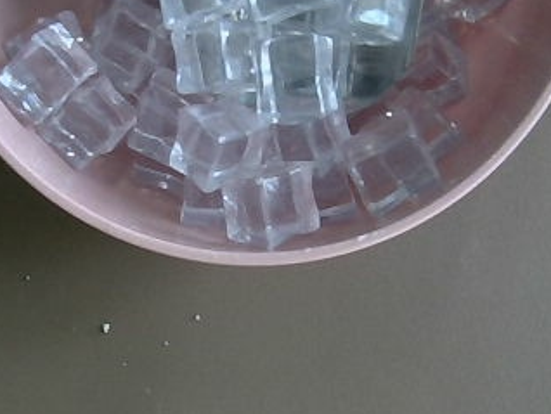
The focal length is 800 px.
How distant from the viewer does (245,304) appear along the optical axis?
318 mm

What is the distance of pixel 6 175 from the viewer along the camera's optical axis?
0.320 metres

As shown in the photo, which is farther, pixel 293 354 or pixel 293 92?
pixel 293 354

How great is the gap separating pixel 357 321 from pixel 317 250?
10.1 cm

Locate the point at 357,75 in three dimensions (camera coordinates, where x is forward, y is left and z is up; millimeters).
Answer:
(251, -25, 40)

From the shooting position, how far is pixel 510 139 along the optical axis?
0.759 feet

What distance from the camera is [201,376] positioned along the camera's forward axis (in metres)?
0.314

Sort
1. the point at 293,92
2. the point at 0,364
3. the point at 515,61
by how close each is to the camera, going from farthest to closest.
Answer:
the point at 0,364, the point at 515,61, the point at 293,92

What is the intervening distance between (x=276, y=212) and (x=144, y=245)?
0.146 ft

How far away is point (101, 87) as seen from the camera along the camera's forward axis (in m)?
0.263

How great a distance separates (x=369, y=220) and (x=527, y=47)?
7.5 cm

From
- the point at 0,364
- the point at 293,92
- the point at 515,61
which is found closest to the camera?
the point at 293,92

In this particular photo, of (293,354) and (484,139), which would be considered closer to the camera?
(484,139)

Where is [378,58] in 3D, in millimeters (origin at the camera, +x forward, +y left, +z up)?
(248, -30, 44)

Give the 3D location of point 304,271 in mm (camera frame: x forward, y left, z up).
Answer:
(320, -11, -26)

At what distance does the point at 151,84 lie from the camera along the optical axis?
26.7 centimetres

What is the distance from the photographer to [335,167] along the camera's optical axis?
0.841 feet

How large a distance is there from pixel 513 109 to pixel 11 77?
0.153 meters

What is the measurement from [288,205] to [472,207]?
0.352 ft

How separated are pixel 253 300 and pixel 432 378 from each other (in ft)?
0.252

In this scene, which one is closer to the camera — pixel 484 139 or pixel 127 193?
pixel 484 139

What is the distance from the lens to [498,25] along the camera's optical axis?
0.931 feet

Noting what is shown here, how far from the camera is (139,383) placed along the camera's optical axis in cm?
31.3
